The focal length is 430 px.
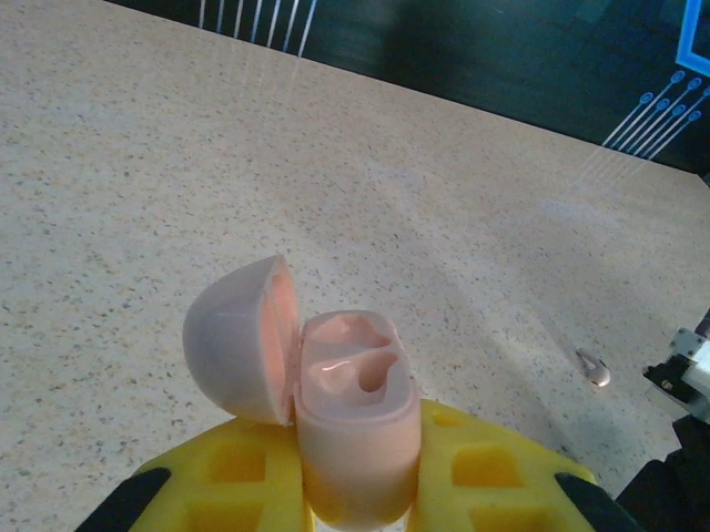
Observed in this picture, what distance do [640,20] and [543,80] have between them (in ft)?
0.410

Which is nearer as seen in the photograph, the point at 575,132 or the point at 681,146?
the point at 575,132

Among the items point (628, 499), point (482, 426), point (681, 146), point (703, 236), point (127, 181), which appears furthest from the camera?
point (681, 146)

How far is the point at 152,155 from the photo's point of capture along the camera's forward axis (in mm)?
328

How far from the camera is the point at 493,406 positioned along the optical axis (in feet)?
0.978

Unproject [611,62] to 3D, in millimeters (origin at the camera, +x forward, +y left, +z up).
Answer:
(574, -345, 273)

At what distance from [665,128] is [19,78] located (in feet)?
2.725

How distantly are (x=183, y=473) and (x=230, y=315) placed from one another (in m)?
0.023

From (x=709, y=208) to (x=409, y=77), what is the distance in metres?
0.537

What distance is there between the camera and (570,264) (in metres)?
0.442

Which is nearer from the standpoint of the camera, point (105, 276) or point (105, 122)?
point (105, 276)

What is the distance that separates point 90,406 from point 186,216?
0.459 ft

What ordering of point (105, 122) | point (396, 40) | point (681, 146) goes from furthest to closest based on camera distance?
point (681, 146)
point (396, 40)
point (105, 122)

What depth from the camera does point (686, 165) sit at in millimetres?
753

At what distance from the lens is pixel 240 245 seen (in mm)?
305

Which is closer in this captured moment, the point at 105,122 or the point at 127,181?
the point at 127,181

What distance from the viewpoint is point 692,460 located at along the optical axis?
206 millimetres

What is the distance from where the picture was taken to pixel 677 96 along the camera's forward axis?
0.634m

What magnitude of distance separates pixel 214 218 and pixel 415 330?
166 mm

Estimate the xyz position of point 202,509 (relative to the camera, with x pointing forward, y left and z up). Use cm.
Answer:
(5.6, 2.0, -3.2)

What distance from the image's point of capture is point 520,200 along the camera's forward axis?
1.593ft

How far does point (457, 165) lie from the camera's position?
48.1cm

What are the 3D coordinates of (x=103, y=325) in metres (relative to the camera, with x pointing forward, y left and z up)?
(0.237, 0.139, -0.033)
